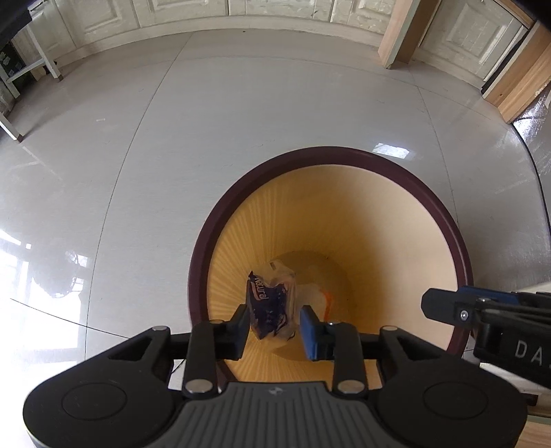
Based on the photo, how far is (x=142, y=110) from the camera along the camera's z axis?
21.18 inches

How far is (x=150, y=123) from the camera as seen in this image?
52.5cm

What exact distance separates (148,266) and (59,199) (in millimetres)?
349

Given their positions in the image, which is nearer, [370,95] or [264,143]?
[264,143]

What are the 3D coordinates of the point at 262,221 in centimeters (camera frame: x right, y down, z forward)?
(-1.3, -3.3, 27.6)

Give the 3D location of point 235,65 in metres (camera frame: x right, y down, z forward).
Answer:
(-0.115, -0.534, 0.589)

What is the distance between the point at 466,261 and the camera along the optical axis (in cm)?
19.7

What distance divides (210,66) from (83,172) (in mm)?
456

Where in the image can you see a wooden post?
[399,31]

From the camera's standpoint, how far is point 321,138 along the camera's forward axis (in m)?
0.528

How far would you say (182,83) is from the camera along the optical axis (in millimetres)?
566

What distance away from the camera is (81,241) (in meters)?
0.444

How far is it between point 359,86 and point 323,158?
0.566 m

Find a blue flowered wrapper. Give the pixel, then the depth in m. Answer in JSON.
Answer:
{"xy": [267, 303], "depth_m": 0.355}

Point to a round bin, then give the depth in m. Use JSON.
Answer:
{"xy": [203, 261], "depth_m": 0.193}

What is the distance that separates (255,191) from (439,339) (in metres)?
0.222

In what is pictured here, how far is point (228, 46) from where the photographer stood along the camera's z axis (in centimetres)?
61.9

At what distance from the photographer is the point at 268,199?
244 millimetres

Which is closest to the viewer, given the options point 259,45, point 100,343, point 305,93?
point 100,343

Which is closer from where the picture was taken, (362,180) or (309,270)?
(362,180)
